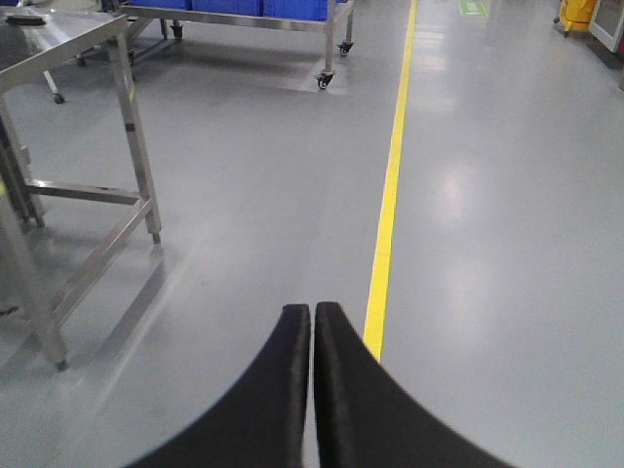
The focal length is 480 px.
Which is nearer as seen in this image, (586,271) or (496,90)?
(586,271)

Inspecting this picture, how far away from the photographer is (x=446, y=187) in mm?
2132

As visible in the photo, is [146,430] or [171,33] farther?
[171,33]

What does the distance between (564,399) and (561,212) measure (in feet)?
3.153

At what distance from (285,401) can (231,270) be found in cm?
159.7

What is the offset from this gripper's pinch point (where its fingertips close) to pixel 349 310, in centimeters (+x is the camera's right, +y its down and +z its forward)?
(11.8, 25.5, 137.6)

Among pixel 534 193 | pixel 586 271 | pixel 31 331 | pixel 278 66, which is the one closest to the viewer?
pixel 31 331

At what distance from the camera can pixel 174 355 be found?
4.402ft

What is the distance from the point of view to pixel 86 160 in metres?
2.263

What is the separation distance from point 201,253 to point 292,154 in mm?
839

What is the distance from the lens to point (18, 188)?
1.702m

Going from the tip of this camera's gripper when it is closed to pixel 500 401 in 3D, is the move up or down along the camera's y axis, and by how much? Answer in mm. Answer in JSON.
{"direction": "down", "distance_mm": 439}

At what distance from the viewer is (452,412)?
1.217 metres

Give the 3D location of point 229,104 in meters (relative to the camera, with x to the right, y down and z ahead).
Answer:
(-0.486, -0.681, 2.876)

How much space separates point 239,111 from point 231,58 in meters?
1.044

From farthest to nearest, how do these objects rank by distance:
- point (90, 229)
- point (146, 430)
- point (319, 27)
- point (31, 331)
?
1. point (319, 27)
2. point (90, 229)
3. point (31, 331)
4. point (146, 430)

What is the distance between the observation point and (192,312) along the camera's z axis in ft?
4.849

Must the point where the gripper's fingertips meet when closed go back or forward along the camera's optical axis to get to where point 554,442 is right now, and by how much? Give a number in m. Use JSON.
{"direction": "forward", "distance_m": 1.041}

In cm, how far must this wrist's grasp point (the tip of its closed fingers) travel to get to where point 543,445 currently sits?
127.5

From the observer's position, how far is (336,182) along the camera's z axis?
2.142m

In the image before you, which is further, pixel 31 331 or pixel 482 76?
pixel 482 76

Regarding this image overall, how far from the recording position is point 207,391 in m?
1.250

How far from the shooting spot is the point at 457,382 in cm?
129.1

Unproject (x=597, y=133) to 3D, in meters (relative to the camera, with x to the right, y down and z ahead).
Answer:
(1.557, -0.469, 2.651)

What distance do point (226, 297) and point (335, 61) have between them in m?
2.570

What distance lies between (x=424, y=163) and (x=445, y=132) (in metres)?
0.403

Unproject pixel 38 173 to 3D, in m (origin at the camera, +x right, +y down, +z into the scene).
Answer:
(-1.211, -0.204, 2.159)
